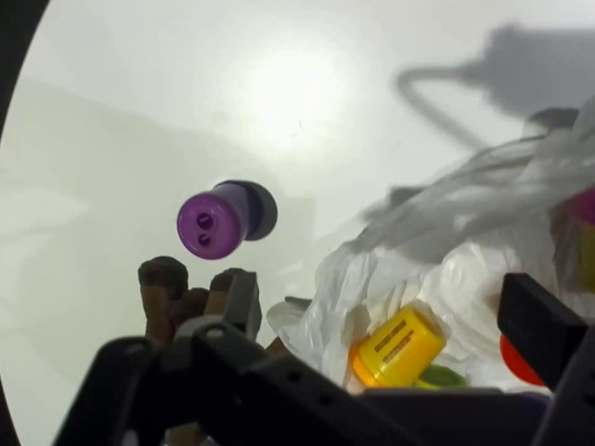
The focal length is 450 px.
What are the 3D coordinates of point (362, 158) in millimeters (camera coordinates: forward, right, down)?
(322, 46, -46)

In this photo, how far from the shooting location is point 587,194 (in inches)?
11.18

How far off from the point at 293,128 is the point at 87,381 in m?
0.255

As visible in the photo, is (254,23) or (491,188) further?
(254,23)

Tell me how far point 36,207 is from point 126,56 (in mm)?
159

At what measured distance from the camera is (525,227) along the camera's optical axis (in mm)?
305

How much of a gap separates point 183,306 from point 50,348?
0.179m

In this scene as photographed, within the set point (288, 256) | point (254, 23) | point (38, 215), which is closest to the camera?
point (254, 23)

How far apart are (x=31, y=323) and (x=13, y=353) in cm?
4.7

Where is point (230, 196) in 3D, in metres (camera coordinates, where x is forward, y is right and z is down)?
(0.311, -0.046, -0.018)

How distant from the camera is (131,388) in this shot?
9.3 cm

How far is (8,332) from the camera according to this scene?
0.443 meters

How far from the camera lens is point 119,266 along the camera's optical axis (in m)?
0.392

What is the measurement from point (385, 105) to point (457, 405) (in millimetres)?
248

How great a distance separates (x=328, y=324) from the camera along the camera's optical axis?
0.954ft

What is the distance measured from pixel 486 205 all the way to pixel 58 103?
32.7 cm

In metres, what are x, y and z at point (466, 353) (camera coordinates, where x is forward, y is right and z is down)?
(0.336, 0.124, 0.096)

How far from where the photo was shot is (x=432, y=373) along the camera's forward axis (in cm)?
33.2

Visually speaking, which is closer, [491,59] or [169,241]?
[491,59]

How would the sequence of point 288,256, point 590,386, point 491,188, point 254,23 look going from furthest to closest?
point 288,256, point 254,23, point 491,188, point 590,386

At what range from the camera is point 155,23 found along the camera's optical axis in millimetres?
328

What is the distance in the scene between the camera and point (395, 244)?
0.278 m

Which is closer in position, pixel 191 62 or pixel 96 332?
pixel 191 62
